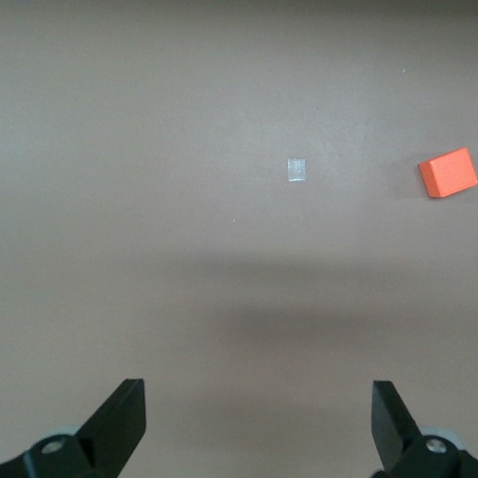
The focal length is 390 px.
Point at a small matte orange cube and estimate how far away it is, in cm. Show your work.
Location: (447, 173)
Edges: (442, 155), (455, 192)
Span in the image = sqrt((455 - 442)^2 + (192 - 155)^2) = 39 px
Real span: about 4.9 cm
Distance = focal length * real span / span in the image = 390 * 4.9 / 39 = 49.0 cm
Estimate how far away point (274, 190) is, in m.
0.543
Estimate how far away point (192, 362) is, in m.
0.580
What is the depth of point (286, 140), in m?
0.534
